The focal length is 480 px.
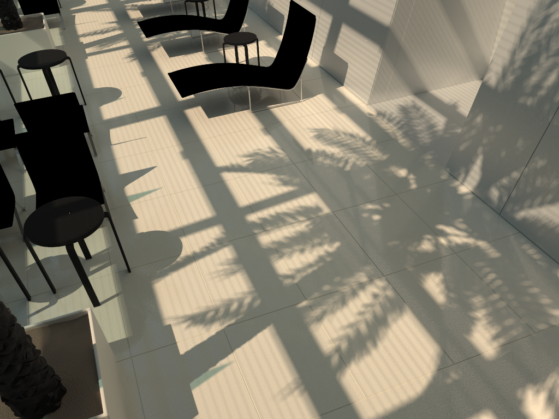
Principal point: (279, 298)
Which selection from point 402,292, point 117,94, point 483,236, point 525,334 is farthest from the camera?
point 117,94

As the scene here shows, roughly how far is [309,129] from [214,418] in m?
4.61

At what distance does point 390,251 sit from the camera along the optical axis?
487cm

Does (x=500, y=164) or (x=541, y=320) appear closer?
(x=541, y=320)

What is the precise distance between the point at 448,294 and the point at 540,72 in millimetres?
2311

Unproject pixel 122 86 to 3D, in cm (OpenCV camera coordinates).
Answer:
(-265, -356, 799)

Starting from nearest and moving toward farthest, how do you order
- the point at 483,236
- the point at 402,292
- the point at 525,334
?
the point at 525,334 → the point at 402,292 → the point at 483,236

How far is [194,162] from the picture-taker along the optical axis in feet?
20.4

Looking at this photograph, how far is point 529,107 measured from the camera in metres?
4.69

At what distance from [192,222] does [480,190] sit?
10.7 feet

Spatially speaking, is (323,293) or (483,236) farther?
(483,236)

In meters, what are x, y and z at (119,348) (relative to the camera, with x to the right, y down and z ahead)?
(-1.40, 0.44, 4.15)

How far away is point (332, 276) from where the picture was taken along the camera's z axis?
466cm

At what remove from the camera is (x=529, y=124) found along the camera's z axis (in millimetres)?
4721

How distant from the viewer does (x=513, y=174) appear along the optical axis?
16.3ft

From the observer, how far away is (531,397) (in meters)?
3.66

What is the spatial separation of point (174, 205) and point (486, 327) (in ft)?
11.8

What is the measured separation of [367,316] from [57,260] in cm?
325

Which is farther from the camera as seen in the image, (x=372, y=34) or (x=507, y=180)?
(x=372, y=34)

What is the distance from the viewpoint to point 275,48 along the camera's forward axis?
350 inches

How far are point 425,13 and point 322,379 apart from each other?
217 inches

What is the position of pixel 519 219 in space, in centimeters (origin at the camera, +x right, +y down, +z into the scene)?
(251, -82, 497)

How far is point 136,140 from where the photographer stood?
6698mm
